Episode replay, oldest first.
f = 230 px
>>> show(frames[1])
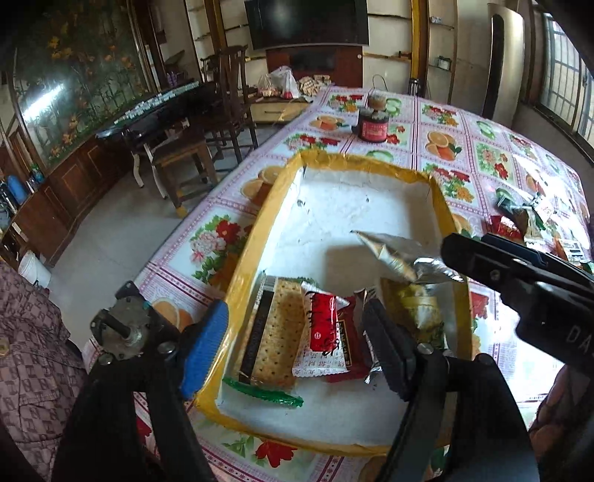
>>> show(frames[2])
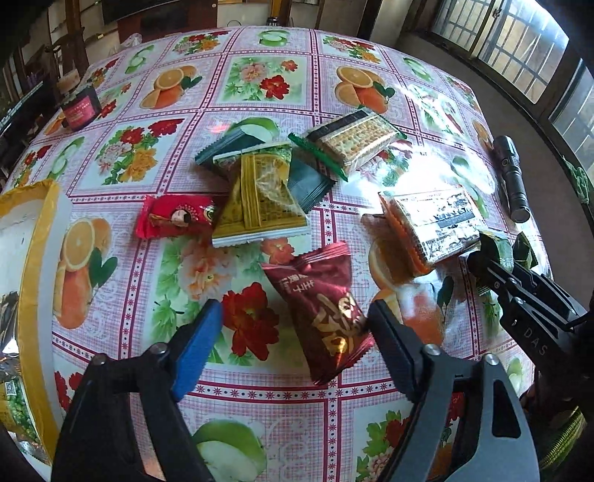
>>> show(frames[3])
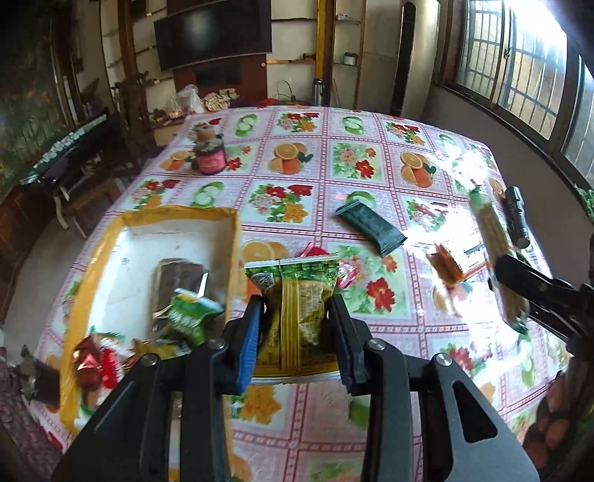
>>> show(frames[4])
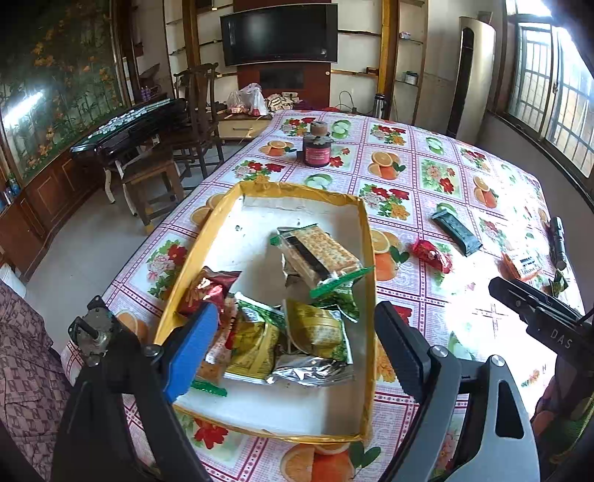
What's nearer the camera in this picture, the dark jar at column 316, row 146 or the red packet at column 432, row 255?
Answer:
the red packet
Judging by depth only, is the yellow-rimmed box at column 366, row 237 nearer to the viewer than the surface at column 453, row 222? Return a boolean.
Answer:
true
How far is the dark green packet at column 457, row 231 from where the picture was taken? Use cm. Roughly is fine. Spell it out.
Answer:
twenty-nine centimetres
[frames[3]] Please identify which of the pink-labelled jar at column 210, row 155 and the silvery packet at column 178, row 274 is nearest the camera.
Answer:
the silvery packet
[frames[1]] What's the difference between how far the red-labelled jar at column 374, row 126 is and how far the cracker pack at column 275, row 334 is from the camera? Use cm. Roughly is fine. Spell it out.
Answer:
nineteen centimetres
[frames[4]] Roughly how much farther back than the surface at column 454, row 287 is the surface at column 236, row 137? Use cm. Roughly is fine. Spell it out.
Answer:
one hundred ninety centimetres
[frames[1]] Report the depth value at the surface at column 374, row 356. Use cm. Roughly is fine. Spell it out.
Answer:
thirteen centimetres
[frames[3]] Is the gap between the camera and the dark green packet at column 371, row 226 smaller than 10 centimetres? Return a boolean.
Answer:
false
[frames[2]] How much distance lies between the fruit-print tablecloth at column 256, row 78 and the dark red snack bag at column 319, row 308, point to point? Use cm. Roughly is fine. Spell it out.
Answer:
twenty-five centimetres
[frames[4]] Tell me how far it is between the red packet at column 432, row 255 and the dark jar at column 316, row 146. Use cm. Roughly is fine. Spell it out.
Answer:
twenty-eight centimetres
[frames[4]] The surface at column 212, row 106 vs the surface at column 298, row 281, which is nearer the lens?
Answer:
the surface at column 298, row 281
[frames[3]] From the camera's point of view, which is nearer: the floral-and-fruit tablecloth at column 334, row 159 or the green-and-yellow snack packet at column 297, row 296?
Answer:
the green-and-yellow snack packet
